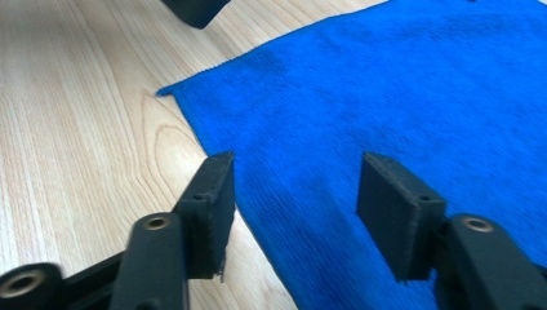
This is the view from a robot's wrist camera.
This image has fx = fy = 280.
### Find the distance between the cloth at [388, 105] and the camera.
Roughly 6.4 inches.

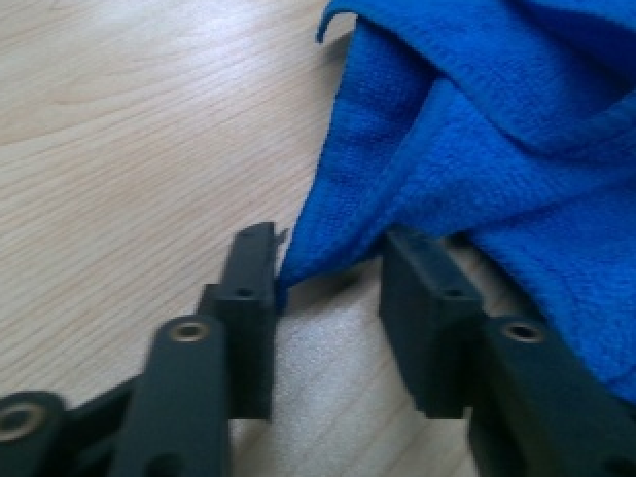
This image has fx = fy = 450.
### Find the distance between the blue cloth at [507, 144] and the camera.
Roughly 3.8 inches.

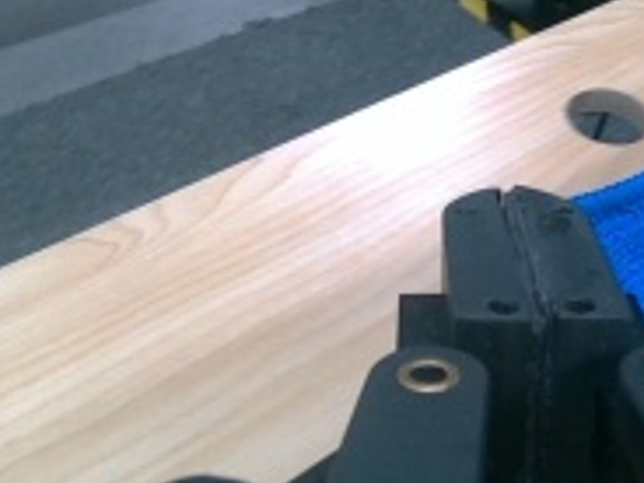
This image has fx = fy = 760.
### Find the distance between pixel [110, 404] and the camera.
Roughly 12.6 inches.

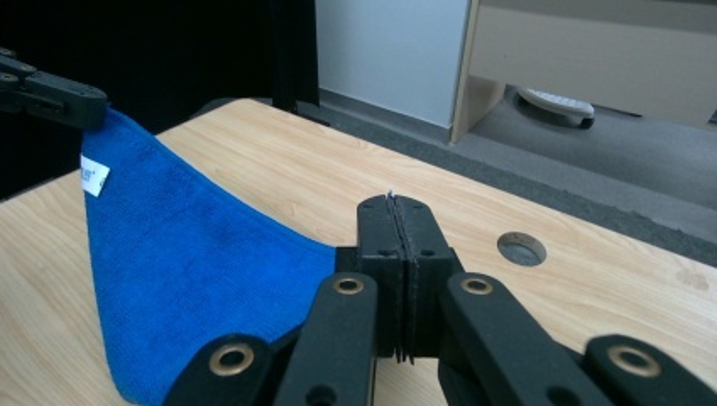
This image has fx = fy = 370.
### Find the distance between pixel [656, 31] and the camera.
Roughly 42.2 inches.

